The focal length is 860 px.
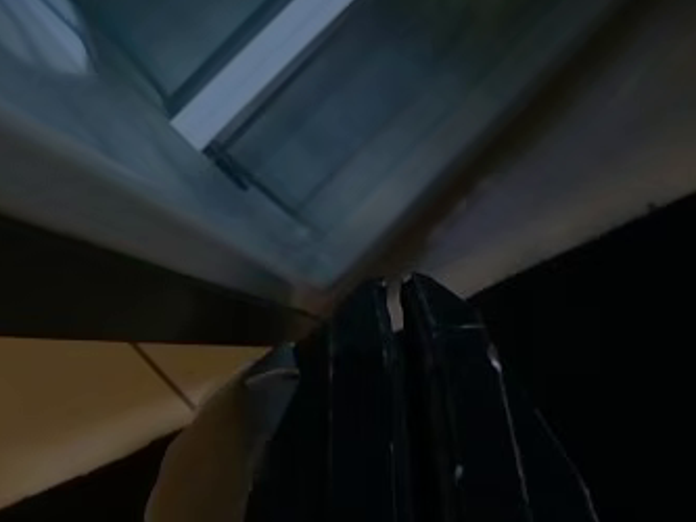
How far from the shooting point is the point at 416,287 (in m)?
0.100

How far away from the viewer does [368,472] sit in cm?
7.5

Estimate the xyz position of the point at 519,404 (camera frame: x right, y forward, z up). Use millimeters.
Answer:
(16, 81, -13)

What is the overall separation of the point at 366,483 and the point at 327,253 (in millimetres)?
349

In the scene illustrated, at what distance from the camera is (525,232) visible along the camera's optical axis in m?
0.493

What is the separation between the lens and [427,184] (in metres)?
0.440

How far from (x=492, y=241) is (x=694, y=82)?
6.13 inches

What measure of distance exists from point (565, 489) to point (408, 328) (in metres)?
0.029

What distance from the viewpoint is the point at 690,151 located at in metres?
0.495

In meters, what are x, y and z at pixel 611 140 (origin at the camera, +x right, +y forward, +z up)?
(0.156, 0.499, 0.072)

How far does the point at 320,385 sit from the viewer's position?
0.086m

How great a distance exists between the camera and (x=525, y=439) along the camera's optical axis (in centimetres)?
7.8

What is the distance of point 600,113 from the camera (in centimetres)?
50.1

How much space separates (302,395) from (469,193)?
423mm

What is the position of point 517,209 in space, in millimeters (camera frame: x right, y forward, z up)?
(99, 496, 31)

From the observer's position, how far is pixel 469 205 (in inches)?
19.62
